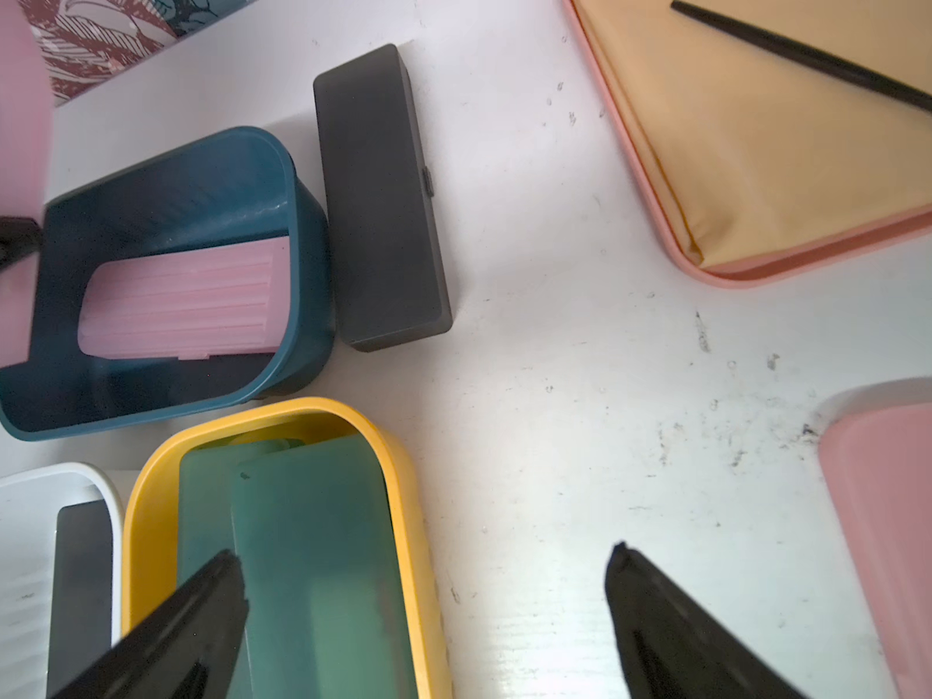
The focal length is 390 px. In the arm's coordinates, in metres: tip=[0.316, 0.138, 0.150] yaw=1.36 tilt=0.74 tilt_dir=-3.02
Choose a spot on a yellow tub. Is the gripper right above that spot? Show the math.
Yellow tub: pixel (311, 420)
Going straight down, the gripper lands at: (494, 497)
Offset right in the picture ≈ -0.090 m
Offset up in the picture ≈ 0.039 m
Picture right, in the arm's axes = (cos(yaw), sin(yaw)) = (cos(1.36), sin(1.36)) = (0.209, 0.978)
Picture up, in the arm's axes = (-sin(yaw), cos(yaw)) = (-0.978, 0.209)
Move = offset right × picture right + offset up × picture up = -0.090 × (0.209, 0.978) + 0.039 × (-0.978, 0.209) = (-0.057, -0.080) m
Target = tip + move = (0.316, 0.138) + (-0.057, -0.080) = (0.259, 0.058) m
Length of the move = √((-0.057)² + (-0.080)²) = 0.098 m
Lined up (within 0.02 m)? 0.098 ≥ 0.02, so no
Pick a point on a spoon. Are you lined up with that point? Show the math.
Spoon: pixel (785, 47)
Going straight down, the gripper lands at: (494, 497)
Offset right in the picture ≈ 0.168 m
Offset up in the picture ≈ 0.227 m
Picture right, in the arm's axes = (cos(yaw), sin(yaw)) = (cos(1.36), sin(1.36)) = (0.209, 0.978)
Picture up, in the arm's axes = (-sin(yaw), cos(yaw)) = (-0.978, 0.209)
Move = offset right × picture right + offset up × picture up = 0.168 × (0.209, 0.978) + 0.227 × (-0.978, 0.209) = (-0.187, 0.212) m
Target = tip + move = (0.316, 0.138) + (-0.187, 0.212) = (0.129, 0.350) m
Length of the move = √((-0.187)² + 0.212²) = 0.283 m
Lined up (within 0.02 m)? 0.283 ≥ 0.02, so no
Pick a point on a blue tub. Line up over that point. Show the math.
Blue tub: pixel (218, 193)
Going straight down, the gripper lands at: (494, 497)
Offset right in the picture ≈ -0.196 m
Offset up in the picture ≈ 0.199 m
Picture right, in the arm's axes = (cos(yaw), sin(yaw)) = (cos(1.36), sin(1.36)) = (0.209, 0.978)
Picture up, in the arm's axes = (-sin(yaw), cos(yaw)) = (-0.978, 0.209)
Move = offset right × picture right + offset up × picture up = -0.196 × (0.209, 0.978) + 0.199 × (-0.978, 0.209) = (-0.236, -0.150) m
Target = tip + move = (0.316, 0.138) + (-0.236, -0.150) = (0.080, -0.012) m
Length of the move = √((-0.236)² + (-0.150)²) = 0.280 m
Lined up before moving (within 0.02 m)? 0.280 ≥ 0.02, so no
